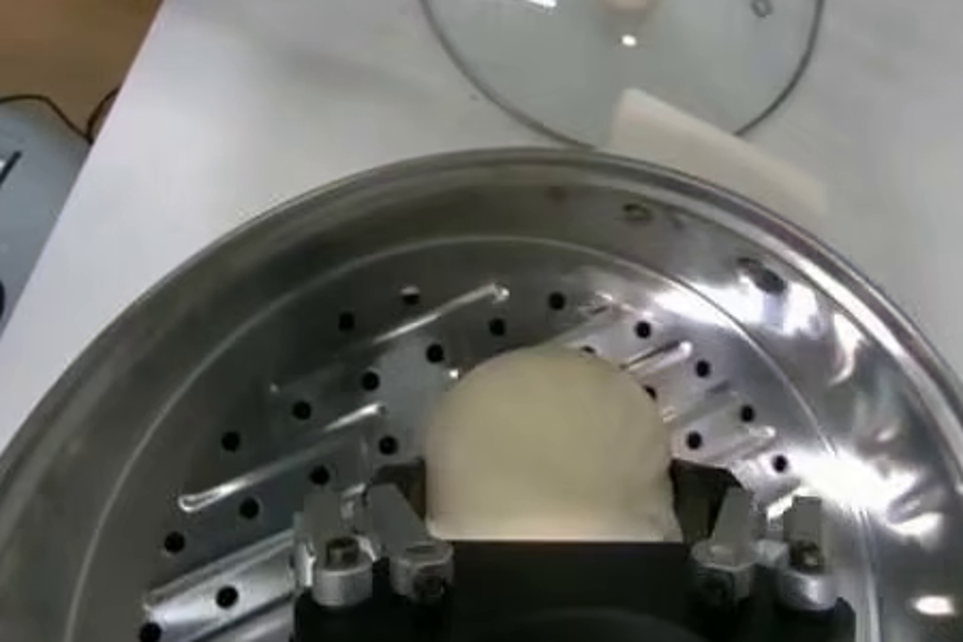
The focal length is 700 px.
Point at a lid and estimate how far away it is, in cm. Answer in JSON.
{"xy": [583, 3], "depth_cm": 44.5}
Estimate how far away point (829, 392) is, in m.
0.240
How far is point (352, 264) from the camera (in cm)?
23.5
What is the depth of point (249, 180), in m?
0.394
